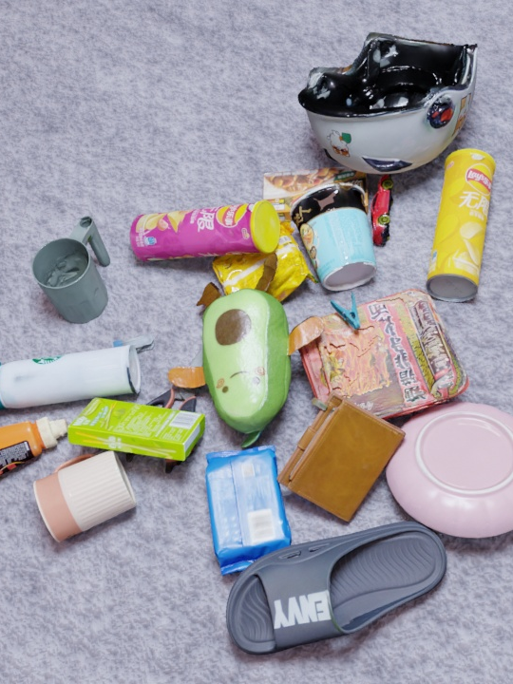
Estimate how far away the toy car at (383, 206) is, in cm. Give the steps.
Opposite edges: (383, 175), (378, 246)
Actual size parallel to the image plane ≈ 10.2 cm
Size in the image = √((383 - 378)² + (246 - 175)²) = 71 px
Focal length ≈ 870 px
Distance = focal length · actual size / size in the image = 870 · 10.2 / 71 = 125.0 cm
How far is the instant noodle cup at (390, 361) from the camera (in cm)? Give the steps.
Opposite edges: (307, 380), (448, 340)
Actual size parallel to the image plane ≈ 18.8 cm
Size in the image = √((448 - 307)² + (380 - 340)²) = 147 px
Distance = focal length · actual size / size in the image = 870 · 18.8 / 147 = 111.3 cm
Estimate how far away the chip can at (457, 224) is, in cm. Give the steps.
Opposite edges: (471, 148), (449, 301)
Actual size parallel to the image plane ≈ 21.4 cm
Size in the image = √((471 - 449)² + (301 - 148)²) = 155 px
Distance = focal length · actual size / size in the image = 870 · 21.4 / 155 = 120.1 cm
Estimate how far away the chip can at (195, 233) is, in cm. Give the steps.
Opposite edges: (129, 235), (279, 226)
Actual size parallel to the image plane ≈ 20.9 cm
Size in the image = √((279 - 129)² + (235 - 226)²) = 150 px
Distance = focal length · actual size / size in the image = 870 · 20.9 / 150 = 121.2 cm
